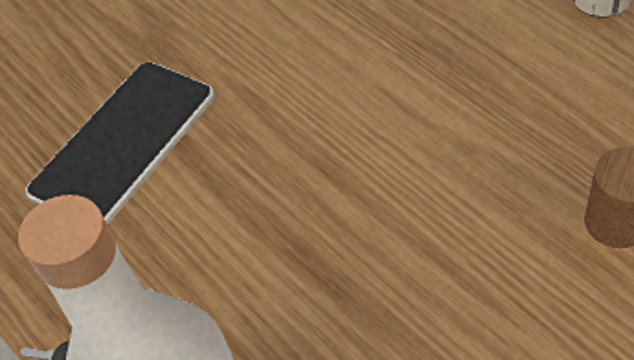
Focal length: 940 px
Judging by depth only, is the phone near x=124, y=140 nearer to the viewer than the cylinder near x=623, y=197? (yes/no) Answer: No
Range to the surface at x=377, y=219? Answer: Around 69.7 cm.
From where this photo was taken, how far away is the surface at x=223, y=320? Answer: Depth: 66.1 cm.
depth of the surface at x=122, y=173 Answer: I'd say 74.0 cm.
Find the distance between the surface at x=48, y=83 and the camera. Answer: The depth is 81.9 cm.
I'd like the distance from the camera to the surface at x=65, y=239. Answer: Roughly 34.2 cm.
